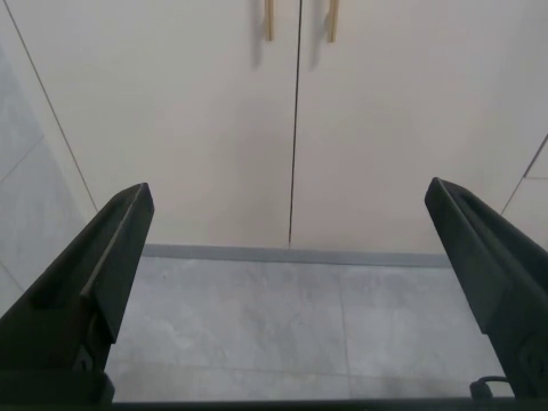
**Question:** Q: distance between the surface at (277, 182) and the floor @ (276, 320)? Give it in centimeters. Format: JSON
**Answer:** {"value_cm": 34.3}

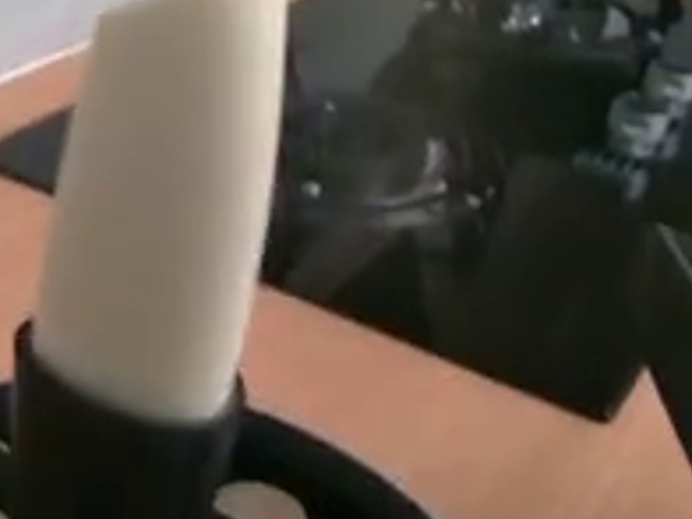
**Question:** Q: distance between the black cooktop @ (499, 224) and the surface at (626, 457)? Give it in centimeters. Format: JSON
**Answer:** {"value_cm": 21.0}

